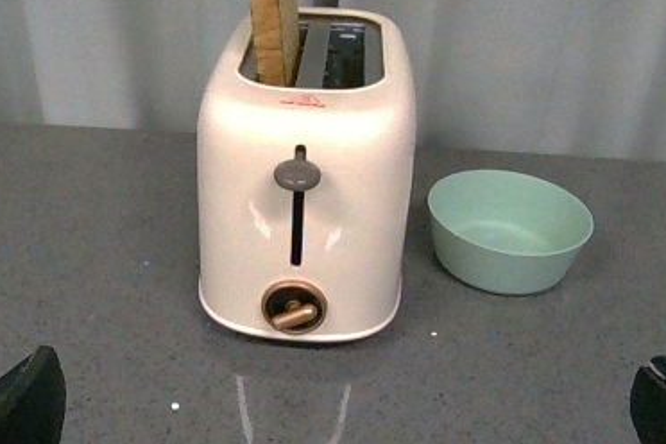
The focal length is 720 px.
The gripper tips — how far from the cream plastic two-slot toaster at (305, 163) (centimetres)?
about 27.2 centimetres
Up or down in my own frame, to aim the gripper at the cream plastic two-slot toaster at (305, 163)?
down
